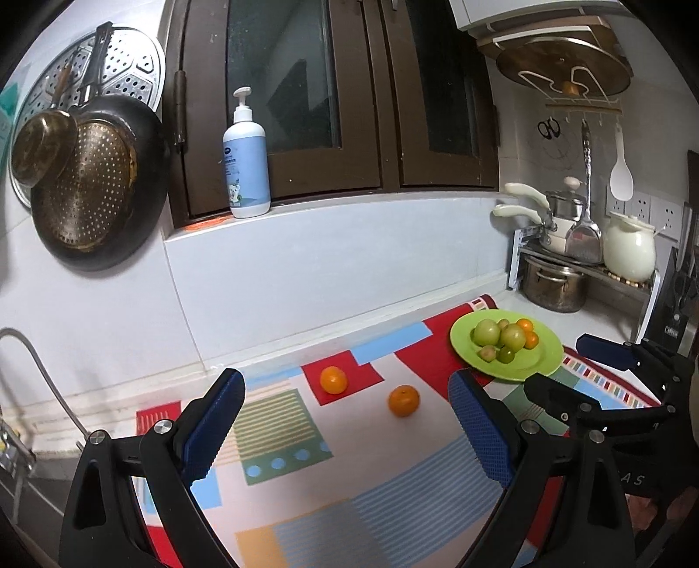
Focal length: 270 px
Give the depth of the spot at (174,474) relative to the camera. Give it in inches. 1.9 in.
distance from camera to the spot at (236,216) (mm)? 338 mm.
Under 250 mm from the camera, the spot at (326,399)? Nope.
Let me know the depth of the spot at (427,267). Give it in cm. 49.6 cm.
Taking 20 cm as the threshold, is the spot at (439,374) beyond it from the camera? Yep.
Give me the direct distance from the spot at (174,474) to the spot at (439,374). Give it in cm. 39.3 cm.
